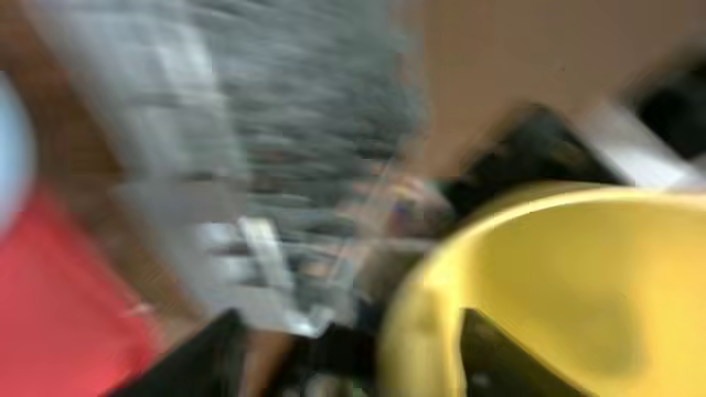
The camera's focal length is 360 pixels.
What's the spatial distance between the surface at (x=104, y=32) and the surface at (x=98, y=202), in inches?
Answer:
4.6 in
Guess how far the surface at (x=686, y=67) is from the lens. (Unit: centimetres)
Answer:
13.6 cm
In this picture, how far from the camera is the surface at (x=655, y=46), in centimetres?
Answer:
55.9 cm
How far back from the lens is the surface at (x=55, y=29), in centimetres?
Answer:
17.8 cm
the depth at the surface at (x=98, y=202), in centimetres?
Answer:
24.3 cm
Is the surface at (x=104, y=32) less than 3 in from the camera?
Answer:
No
